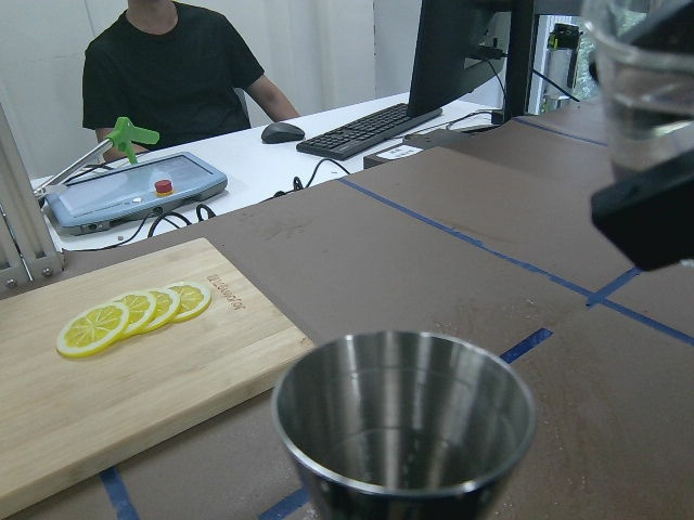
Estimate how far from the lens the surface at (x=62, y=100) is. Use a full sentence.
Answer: From where the picture was taken, the surface at (x=62, y=100) is about 83.5 in away.
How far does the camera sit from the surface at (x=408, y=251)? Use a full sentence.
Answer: The camera sees the surface at (x=408, y=251) at a depth of 21.1 in.
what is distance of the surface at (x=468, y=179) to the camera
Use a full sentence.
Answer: Measured from the camera, the surface at (x=468, y=179) is 27.8 in away.
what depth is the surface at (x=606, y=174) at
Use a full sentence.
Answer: The estimated depth of the surface at (x=606, y=174) from the camera is 27.2 in.
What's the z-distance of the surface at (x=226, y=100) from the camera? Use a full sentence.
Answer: The surface at (x=226, y=100) sits 62.9 in from the camera.
